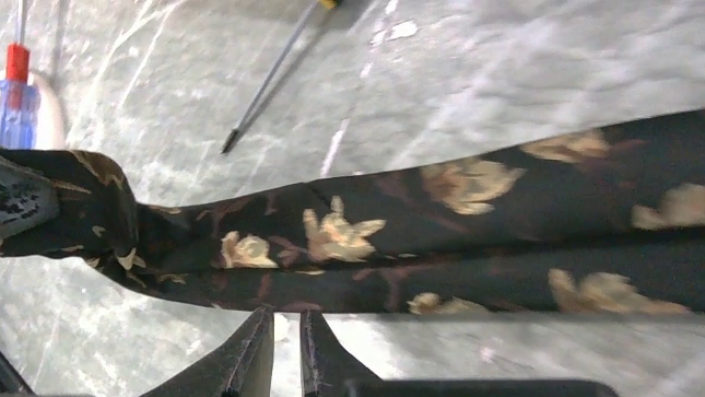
Operator: Please check if the fingers are aligned to the black-and-yellow screwdriver within 10 millimetres. (Y/N)
Robot: N
